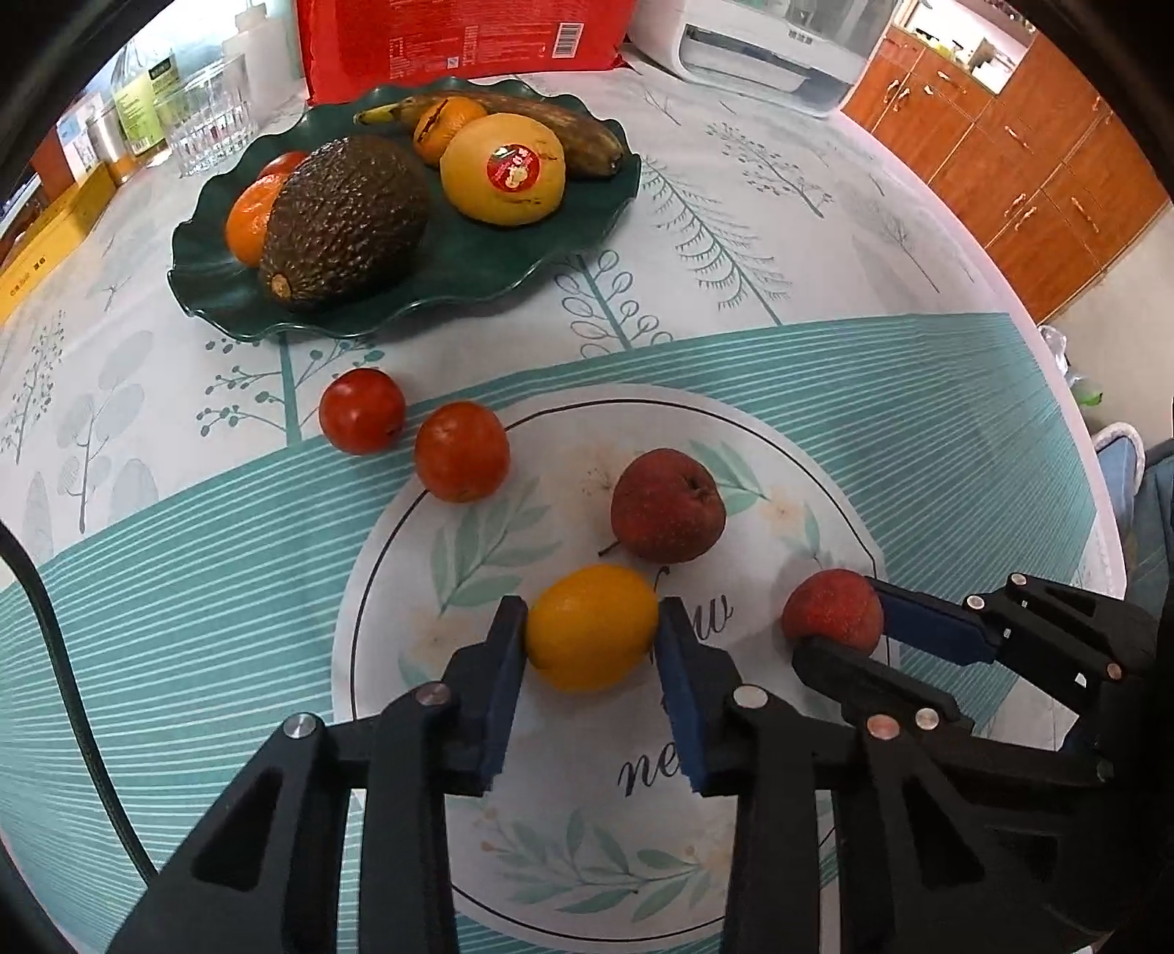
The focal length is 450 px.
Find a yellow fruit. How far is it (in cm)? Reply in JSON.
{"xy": [593, 624], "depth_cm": 10.5}
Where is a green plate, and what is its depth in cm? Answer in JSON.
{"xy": [467, 263], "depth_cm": 16.1}
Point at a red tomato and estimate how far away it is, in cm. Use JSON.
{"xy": [360, 409], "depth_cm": 11.8}
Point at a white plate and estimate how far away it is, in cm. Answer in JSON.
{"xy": [588, 846], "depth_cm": 10.9}
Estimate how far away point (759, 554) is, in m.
0.148
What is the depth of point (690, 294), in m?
0.183
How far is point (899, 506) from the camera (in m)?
0.168
